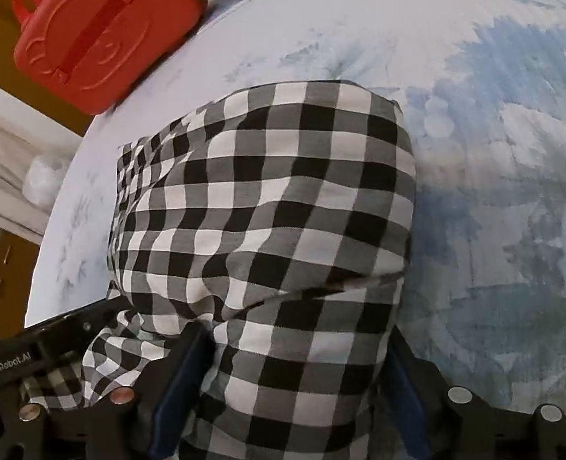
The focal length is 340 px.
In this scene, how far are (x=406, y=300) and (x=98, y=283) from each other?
27.7cm

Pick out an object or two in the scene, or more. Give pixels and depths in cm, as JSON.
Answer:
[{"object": "red hard case", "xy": [101, 19], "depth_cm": 33.1}]

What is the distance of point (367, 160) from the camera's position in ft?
0.318

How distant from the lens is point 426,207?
125 mm

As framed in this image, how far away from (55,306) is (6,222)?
3.557 feet

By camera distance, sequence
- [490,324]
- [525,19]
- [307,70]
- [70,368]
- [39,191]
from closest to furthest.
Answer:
1. [490,324]
2. [525,19]
3. [70,368]
4. [307,70]
5. [39,191]

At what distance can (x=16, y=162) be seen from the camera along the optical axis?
3.338 feet

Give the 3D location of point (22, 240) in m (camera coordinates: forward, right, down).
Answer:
(1.079, -1.088, 0.034)

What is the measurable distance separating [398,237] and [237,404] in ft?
0.222

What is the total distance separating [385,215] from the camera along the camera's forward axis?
94 millimetres

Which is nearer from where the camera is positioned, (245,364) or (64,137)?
(245,364)

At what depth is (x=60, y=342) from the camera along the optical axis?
0.161m

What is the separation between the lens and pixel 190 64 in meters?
0.350

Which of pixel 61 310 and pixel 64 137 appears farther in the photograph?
pixel 64 137

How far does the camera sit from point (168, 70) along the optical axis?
1.286ft

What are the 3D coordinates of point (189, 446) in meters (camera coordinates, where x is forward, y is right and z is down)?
(0.086, -0.030, 0.068)

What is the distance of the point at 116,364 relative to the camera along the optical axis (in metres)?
0.128

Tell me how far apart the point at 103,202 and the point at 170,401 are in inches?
13.21
